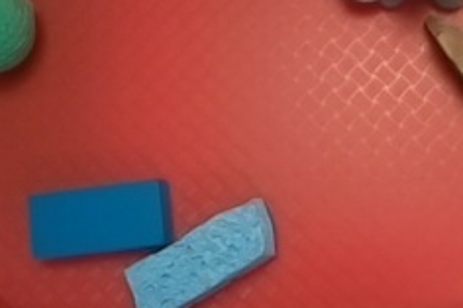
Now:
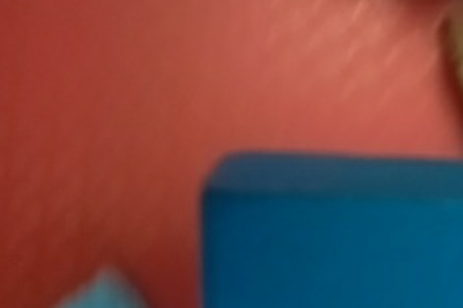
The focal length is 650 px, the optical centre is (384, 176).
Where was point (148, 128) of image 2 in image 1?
[255, 123]
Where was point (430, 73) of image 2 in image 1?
[423, 56]
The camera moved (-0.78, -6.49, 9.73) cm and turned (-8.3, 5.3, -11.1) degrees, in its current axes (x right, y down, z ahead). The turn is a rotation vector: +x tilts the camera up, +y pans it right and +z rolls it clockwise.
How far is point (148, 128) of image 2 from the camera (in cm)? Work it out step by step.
Same point in image 1: (255, 123)
Lens distortion: small
Without the rotation = (255, 123) rotated by (8.3, -5.3, 11.1) degrees = (210, -7)
Disparity in y = -7 - 128 = -135 px
Pixels from centre = -7 - 176 = -183 px
Depth = (focal length * move down - pixels from centre * move ahead) / disparity = (650 * (-6.49) - (-183) * 9.73) / (-135) = (-4218.5 - (-1780.59)) / (-135) = -2437.91 / (-135) = 18.1 cm
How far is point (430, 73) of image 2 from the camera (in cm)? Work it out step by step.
Same point in image 1: (423, 56)
Lens distortion: small
Without the rotation = (423, 56) rotated by (8.3, -5.3, 11.1) degrees = (396, -39)
Disparity in y = -39 - 73 = -112 px
Pixels from centre = -39 - 176 = -215 px
Depth = (focal length * move down - pixels from centre * move ahead) / disparity = (650 * (-6.49) - (-215) * 9.73) / (-112) = (-4218.5 - (-2091.95)) / (-112) = -2126.55 / (-112) = 19.0 cm
